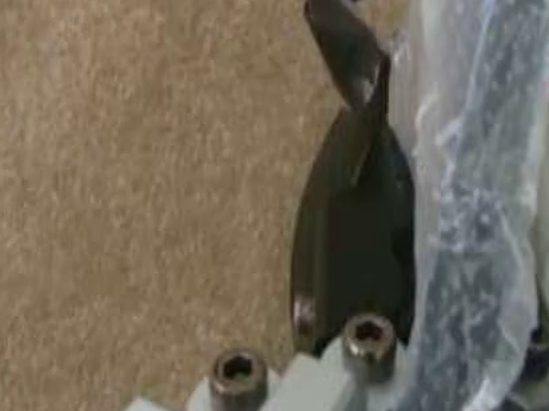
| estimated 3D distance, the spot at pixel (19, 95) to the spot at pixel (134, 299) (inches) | 5 |
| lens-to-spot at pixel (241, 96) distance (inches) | 16 |
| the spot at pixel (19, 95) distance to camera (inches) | 15 |
